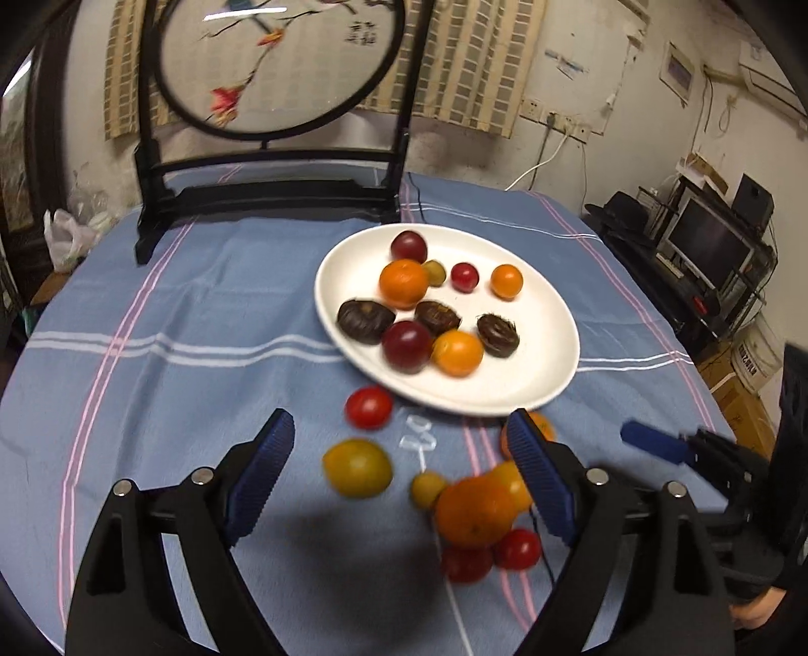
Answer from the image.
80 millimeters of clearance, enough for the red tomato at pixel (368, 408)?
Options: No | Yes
Yes
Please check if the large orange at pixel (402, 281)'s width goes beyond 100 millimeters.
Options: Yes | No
No
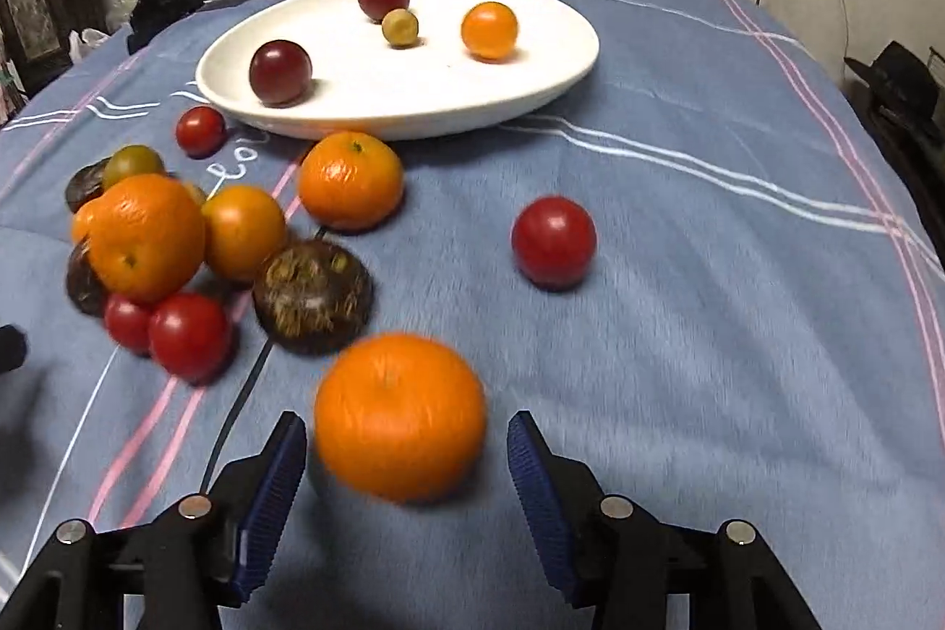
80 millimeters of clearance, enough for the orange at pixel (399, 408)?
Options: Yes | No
Yes
